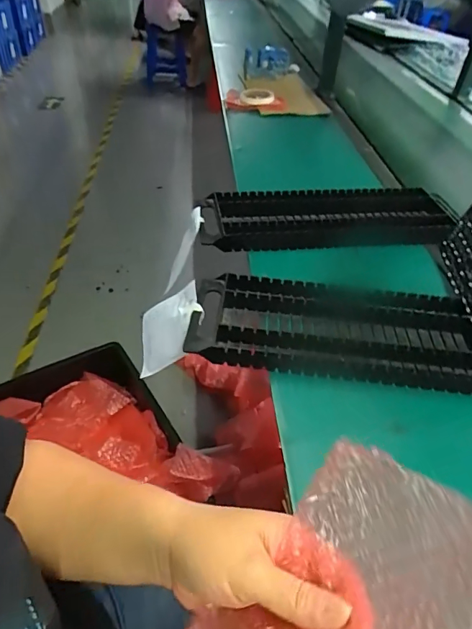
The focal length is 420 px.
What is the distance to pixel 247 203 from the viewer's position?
711mm

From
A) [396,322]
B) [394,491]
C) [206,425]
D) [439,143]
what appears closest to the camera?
[394,491]

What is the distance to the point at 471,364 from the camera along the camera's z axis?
48.9 cm

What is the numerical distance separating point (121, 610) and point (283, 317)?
14.90 inches

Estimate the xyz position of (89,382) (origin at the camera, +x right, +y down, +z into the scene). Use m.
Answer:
(-0.392, 0.182, 1.126)

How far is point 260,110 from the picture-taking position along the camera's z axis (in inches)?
44.38

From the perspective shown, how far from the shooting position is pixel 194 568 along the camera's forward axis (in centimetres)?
25.8

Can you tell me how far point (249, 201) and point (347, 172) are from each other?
1.581ft

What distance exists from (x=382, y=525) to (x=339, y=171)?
3.227ft

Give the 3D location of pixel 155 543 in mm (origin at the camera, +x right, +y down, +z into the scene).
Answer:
(-54, 153, 280)

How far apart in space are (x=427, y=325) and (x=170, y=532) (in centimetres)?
42.4

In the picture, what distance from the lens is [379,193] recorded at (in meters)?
0.780

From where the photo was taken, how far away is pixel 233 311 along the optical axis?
21.96 inches

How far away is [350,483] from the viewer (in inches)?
9.86

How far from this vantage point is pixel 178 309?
1.848ft

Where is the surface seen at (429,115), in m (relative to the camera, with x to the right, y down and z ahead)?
(0.744, -0.766, 1.617)

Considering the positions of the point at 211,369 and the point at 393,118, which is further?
the point at 393,118

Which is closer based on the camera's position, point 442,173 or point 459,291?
point 459,291

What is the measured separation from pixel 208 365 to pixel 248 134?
0.686 metres

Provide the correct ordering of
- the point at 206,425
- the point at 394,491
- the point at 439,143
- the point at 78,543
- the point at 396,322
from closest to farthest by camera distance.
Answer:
1. the point at 394,491
2. the point at 78,543
3. the point at 396,322
4. the point at 206,425
5. the point at 439,143

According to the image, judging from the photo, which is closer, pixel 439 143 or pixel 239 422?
pixel 239 422

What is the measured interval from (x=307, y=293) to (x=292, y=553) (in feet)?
1.188

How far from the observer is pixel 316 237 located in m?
0.675
